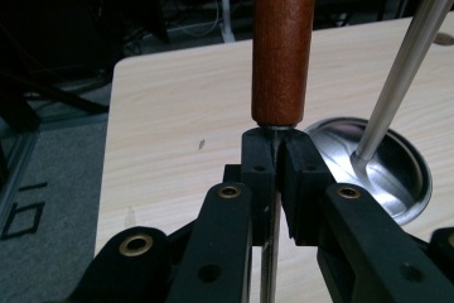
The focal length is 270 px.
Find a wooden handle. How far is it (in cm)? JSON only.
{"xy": [283, 15], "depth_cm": 8.7}
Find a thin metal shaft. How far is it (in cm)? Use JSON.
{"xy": [373, 130], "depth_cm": 26.1}
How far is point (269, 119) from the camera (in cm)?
9.8
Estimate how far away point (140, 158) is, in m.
0.310
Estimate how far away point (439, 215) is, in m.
0.264
